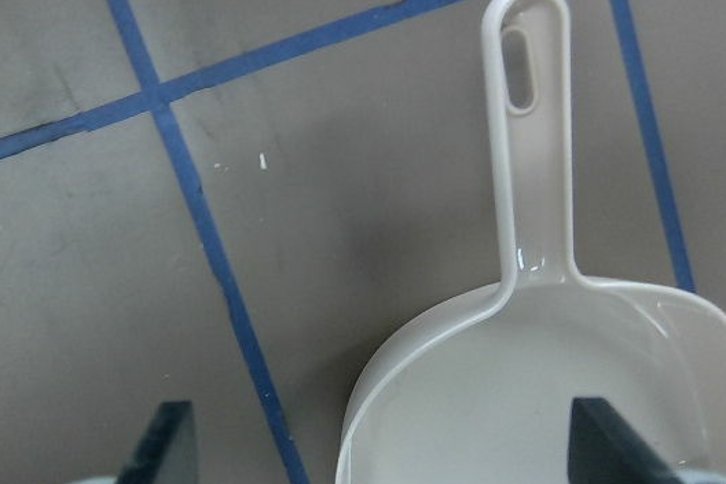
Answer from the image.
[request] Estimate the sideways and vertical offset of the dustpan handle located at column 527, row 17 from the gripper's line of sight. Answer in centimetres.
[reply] Right by 5.9 centimetres; up by 10.7 centimetres
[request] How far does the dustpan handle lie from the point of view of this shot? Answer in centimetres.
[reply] About 24.4 centimetres
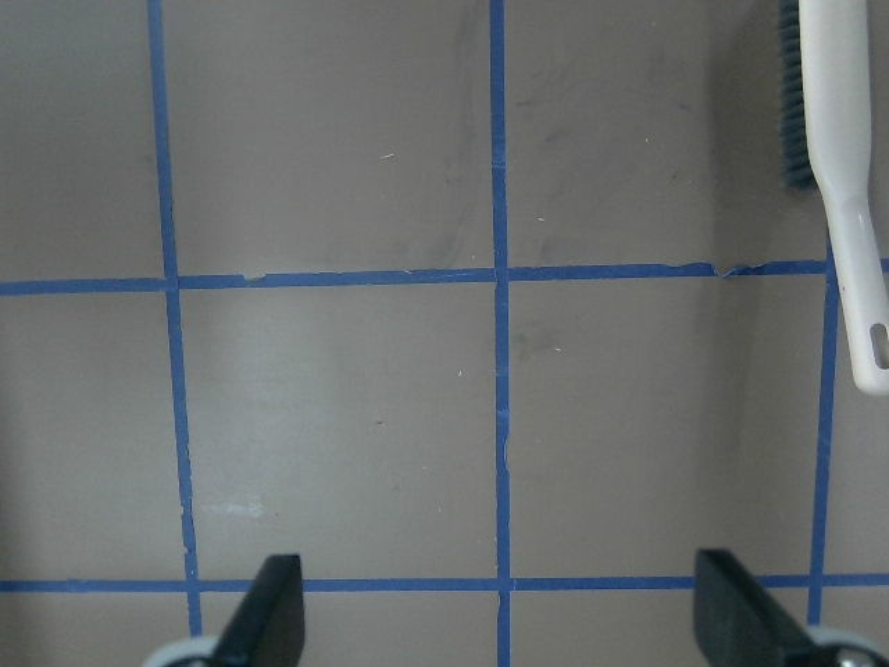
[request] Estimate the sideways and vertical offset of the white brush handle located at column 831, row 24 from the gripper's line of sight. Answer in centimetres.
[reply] Right by 21.8 centimetres; up by 22.1 centimetres
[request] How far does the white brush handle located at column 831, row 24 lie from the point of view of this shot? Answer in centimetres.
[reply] About 38.7 centimetres
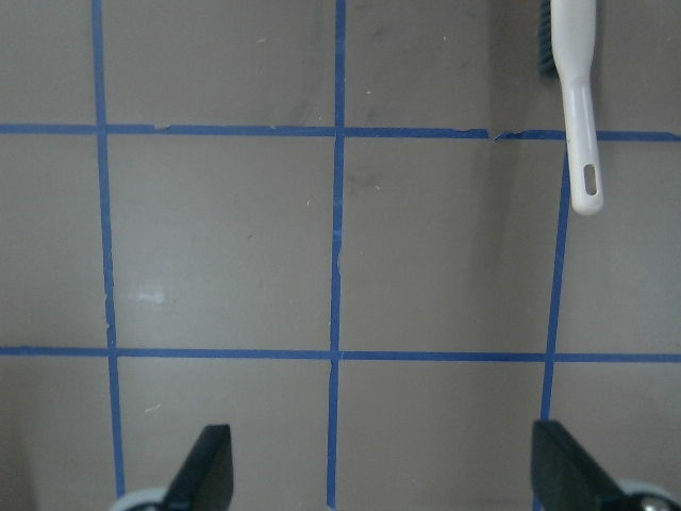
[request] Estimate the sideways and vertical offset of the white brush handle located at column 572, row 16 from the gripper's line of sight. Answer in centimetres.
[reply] Right by 19.0 centimetres; up by 24.2 centimetres
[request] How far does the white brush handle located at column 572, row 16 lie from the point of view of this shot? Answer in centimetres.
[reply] About 43.8 centimetres
